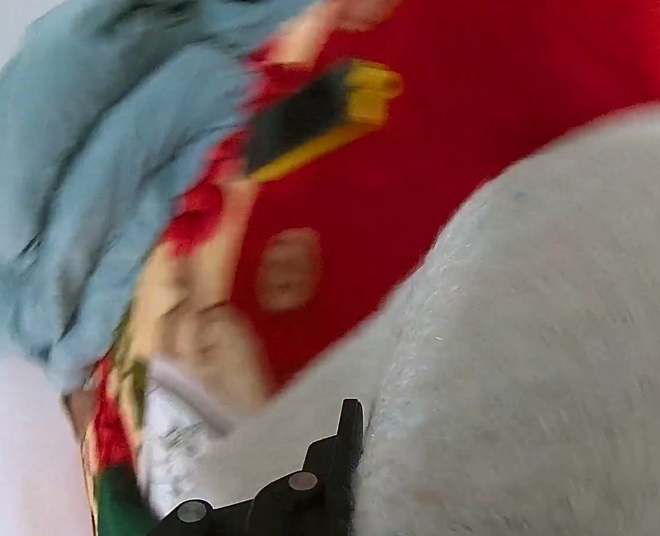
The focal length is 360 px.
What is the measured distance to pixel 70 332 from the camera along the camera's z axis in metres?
0.485

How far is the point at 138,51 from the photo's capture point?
0.302 meters

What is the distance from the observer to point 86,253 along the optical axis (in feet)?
1.306

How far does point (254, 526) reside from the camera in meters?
0.060

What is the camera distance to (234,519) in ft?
0.220

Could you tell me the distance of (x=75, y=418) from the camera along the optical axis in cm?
64.8
